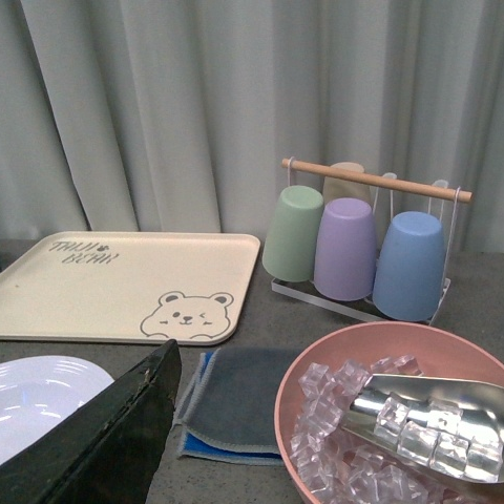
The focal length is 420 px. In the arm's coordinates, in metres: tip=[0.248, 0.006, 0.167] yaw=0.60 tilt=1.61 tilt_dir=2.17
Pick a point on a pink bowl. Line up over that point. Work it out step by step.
Pink bowl: pixel (445, 356)
Where the gripper would land: below the picture
Error right in the picture ≈ 0.111 m
Error up in the picture ≈ 0.220 m
Picture right, in the arm's axes = (cos(yaw), sin(yaw)) = (cos(0.60), sin(0.60)) = (0.825, 0.565)
Picture up, in the arm's axes = (-sin(yaw), cos(yaw)) = (-0.565, 0.825)
Move = error right · picture right + error up · picture up = 0.111 · (0.825, 0.565) + 0.220 · (-0.565, 0.825) = (-0.033, 0.244) m
Target = tip + move = (0.248, 0.006) + (-0.033, 0.244) = (0.215, 0.250) m
Distance to move = √((-0.033)² + 0.244²) = 0.246 m
Lined up before the move (within 0.02 m)? 0.246 ≥ 0.02, so no
